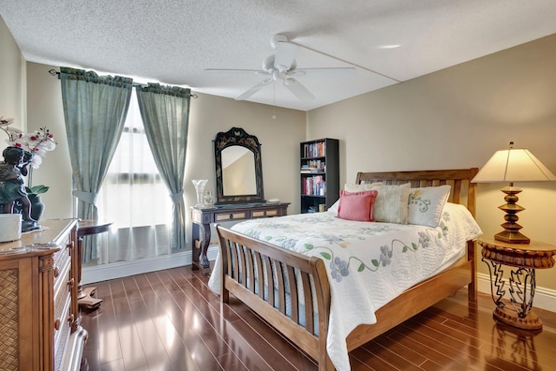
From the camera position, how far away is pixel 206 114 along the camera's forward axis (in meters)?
4.15

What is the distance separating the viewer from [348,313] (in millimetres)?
1638

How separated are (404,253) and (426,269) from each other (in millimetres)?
305

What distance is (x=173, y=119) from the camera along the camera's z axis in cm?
379

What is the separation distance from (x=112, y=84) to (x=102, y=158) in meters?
0.90

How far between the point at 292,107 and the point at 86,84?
3038 millimetres

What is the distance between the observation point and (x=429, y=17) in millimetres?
2138

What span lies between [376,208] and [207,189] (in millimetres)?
2479

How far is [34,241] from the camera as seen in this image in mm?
1271

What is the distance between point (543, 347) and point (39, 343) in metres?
3.06

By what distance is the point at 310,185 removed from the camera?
16.0 feet

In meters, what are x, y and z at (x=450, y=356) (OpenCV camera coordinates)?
(1.19, 1.18, 1.90)

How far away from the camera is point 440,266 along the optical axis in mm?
2376

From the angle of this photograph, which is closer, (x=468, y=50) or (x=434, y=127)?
(x=468, y=50)

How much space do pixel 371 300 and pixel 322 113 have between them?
375 cm

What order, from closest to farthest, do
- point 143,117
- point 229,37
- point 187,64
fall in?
point 229,37
point 187,64
point 143,117

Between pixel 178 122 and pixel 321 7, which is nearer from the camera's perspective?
pixel 321 7

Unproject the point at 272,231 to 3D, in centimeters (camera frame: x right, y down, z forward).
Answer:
(-4, 38, 227)

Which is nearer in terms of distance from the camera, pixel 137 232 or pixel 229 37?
pixel 229 37

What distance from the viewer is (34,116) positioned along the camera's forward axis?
121 inches

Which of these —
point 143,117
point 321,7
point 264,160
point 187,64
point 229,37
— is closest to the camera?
point 321,7

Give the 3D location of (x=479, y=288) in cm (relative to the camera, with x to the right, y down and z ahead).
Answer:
(219, 111, 297)

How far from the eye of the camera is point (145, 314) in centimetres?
257
